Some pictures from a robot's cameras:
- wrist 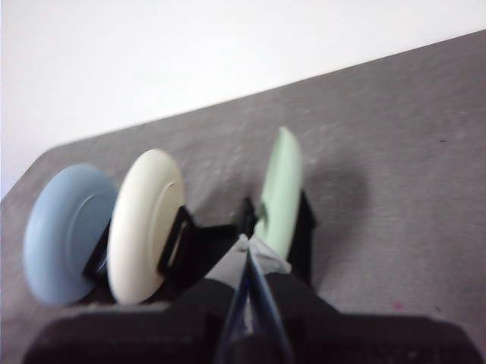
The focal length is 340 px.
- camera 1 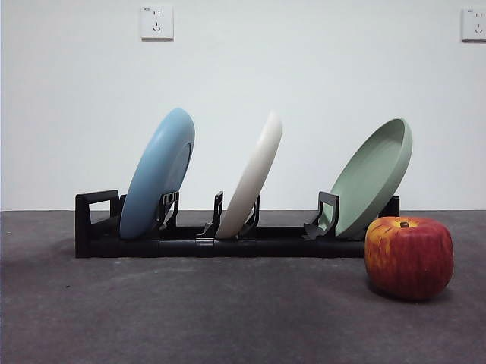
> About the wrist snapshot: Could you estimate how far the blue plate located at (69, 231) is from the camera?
0.444m.
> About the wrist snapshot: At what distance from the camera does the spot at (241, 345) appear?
0.086m.
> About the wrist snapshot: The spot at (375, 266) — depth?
0.399m.
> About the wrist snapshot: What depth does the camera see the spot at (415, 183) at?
0.457m.
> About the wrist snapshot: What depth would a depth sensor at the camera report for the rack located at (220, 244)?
0.510m.
